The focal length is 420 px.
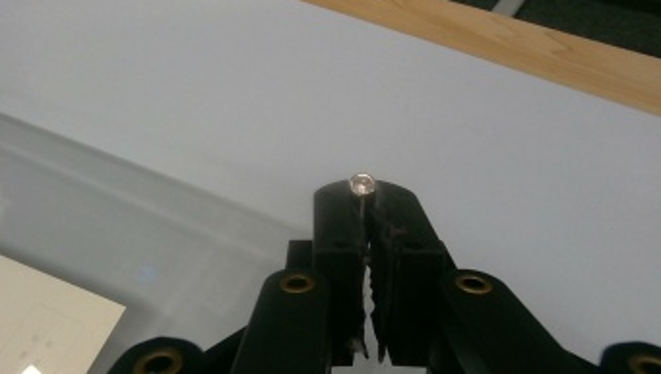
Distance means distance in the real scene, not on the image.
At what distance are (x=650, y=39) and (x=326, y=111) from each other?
1.578 meters

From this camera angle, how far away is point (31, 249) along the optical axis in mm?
184

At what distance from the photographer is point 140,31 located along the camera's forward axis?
28.7 centimetres

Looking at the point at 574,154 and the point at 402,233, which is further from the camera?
the point at 574,154

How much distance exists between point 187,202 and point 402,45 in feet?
0.552

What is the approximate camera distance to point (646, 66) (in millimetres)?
291

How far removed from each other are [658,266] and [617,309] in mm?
30

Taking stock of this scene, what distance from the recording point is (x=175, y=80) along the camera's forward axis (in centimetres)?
25.5

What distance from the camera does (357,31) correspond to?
0.283 meters

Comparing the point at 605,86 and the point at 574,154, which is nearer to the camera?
the point at 574,154

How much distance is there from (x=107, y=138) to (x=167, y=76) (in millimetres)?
56

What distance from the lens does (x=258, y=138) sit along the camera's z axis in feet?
0.738

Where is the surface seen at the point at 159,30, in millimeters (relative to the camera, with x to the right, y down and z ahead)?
(-117, -108, 288)

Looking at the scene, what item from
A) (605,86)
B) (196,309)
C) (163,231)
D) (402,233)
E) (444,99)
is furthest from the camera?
(605,86)

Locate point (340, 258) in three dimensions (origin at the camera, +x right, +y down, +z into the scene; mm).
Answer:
(2, 13, 79)

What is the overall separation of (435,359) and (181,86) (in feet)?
0.738

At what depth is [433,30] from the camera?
0.320m

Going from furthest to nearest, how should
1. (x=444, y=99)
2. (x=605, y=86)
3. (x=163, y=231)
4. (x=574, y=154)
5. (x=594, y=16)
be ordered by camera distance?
(x=594, y=16), (x=605, y=86), (x=444, y=99), (x=574, y=154), (x=163, y=231)

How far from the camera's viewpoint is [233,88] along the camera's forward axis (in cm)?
25.0

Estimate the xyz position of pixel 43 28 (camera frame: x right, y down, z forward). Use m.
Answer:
(-0.202, -0.112, 0.292)

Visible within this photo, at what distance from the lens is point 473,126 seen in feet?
0.752

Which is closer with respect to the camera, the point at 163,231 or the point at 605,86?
the point at 163,231

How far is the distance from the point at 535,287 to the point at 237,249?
12.6cm
